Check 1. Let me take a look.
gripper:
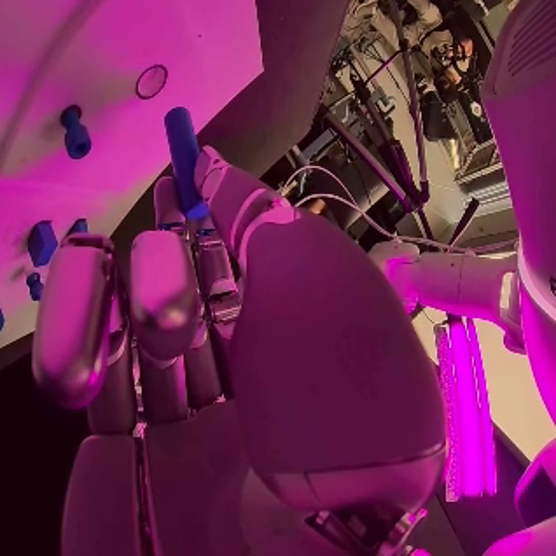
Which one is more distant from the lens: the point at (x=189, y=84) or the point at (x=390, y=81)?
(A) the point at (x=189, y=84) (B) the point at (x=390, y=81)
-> (B)
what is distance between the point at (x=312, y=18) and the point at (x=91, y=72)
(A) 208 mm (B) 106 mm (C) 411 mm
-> (A)
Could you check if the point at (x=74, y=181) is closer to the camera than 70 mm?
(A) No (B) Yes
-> (A)
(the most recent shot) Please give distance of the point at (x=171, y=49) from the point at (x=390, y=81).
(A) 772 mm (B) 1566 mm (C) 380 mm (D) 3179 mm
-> (D)
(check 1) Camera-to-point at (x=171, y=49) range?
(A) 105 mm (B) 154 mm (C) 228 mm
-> (A)
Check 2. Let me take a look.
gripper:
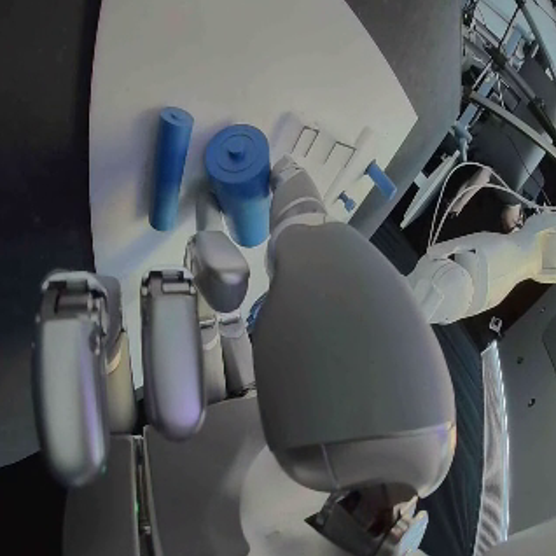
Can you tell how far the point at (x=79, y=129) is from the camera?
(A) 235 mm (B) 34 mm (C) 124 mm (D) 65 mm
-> (D)
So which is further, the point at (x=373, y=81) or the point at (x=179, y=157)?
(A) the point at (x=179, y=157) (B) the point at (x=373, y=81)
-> (B)
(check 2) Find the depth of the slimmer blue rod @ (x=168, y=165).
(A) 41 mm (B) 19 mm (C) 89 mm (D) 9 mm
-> (C)
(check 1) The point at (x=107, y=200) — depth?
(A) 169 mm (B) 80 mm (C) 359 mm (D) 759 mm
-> (A)
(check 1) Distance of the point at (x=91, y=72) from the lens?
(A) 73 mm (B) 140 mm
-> (A)
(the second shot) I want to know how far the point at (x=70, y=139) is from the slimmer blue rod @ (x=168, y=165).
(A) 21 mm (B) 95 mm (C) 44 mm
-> (C)
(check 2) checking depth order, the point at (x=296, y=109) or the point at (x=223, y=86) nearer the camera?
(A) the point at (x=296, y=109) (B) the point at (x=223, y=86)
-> (B)
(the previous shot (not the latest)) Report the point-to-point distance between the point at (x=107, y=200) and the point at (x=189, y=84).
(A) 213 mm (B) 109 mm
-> (B)
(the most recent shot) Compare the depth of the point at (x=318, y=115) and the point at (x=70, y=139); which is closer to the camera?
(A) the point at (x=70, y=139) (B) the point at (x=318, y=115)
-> (A)
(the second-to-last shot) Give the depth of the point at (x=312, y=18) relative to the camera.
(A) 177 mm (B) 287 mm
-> (A)
